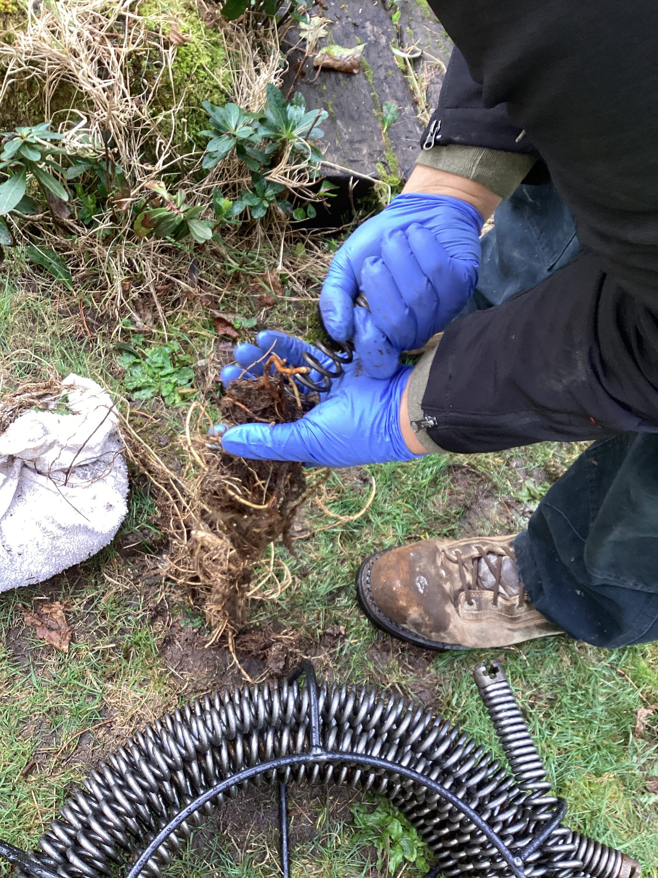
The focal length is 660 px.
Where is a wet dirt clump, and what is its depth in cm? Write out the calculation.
Position in the image: (242, 503)
Edge pixels: (216, 635), (279, 361)
Apparent size = √((279 - 216)² + (635 - 361)²) = 281 px
True size ≈ 29.8 cm
Distance from the camera = focal length · true size / apparent size = 660 · 29.8 / 281 = 70.0 cm
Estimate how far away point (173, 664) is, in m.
0.726
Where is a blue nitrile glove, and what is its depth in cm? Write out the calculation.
Position in the image: (327, 423)
Edge pixels: (224, 384), (401, 430)
Apparent size = √((401 - 224)² + (430 - 384)²) = 183 px
True size ≈ 18.0 cm
Distance from the camera = focal length · true size / apparent size = 660 · 18.0 / 183 = 64.9 cm
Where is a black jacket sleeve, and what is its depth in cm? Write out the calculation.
Position in the image: (471, 116)
Edge pixels: (441, 91), (538, 156)
Apparent size = √((538 - 441)² + (156 - 91)²) = 117 px
True size ≈ 9.9 cm
Distance from the camera = focal length · true size / apparent size = 660 · 9.9 / 117 = 55.8 cm
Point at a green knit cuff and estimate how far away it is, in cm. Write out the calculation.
Position in the image: (480, 165)
Edge pixels: (420, 154), (525, 174)
Apparent size = √((525 - 420)² + (174 - 154)²) = 107 px
True size ≈ 10.0 cm
Distance from the camera = focal length · true size / apparent size = 660 · 10.0 / 107 = 61.7 cm
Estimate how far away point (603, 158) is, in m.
0.331
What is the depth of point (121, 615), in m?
0.727
